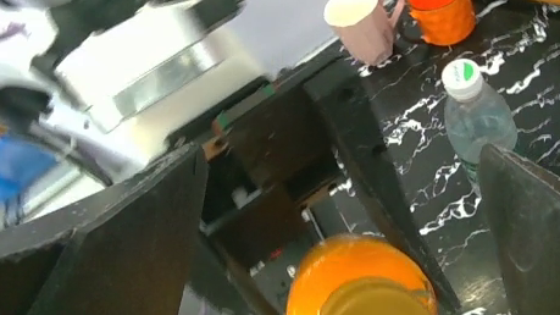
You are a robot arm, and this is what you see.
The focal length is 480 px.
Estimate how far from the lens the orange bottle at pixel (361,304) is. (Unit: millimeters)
154 mm.
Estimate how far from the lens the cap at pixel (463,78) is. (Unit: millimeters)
398 mm.
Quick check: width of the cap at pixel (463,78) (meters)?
0.032 m.
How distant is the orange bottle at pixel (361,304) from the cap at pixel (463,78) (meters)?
0.273 m.
